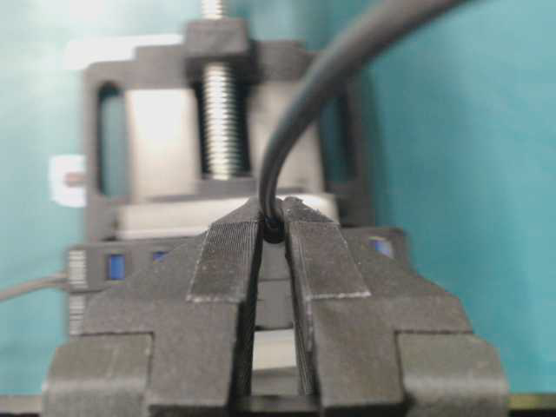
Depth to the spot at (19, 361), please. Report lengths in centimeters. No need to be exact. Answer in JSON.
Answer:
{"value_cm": 30}
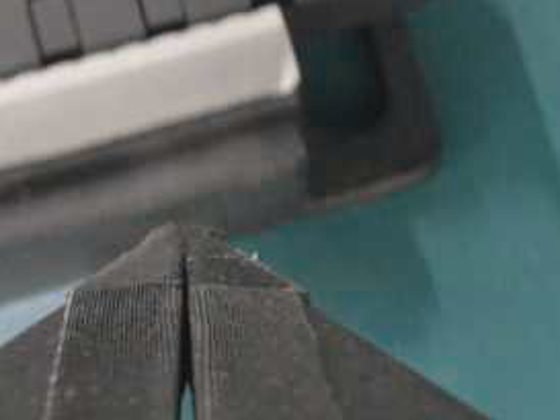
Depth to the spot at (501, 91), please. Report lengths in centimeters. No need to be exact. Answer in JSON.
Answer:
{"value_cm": 31}
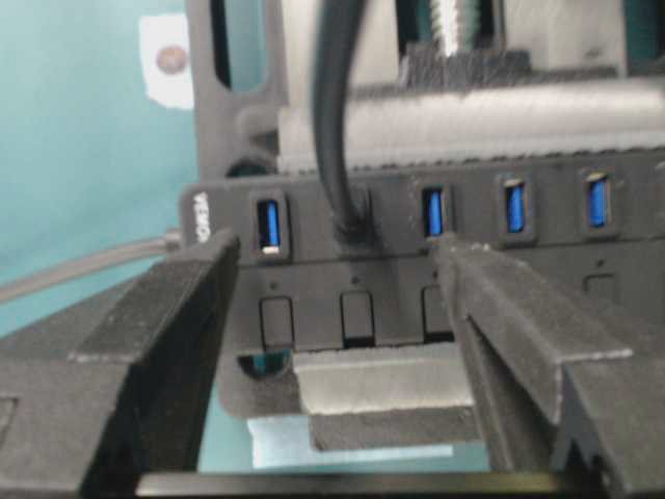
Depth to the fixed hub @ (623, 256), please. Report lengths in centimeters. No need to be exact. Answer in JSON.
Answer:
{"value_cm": 17}
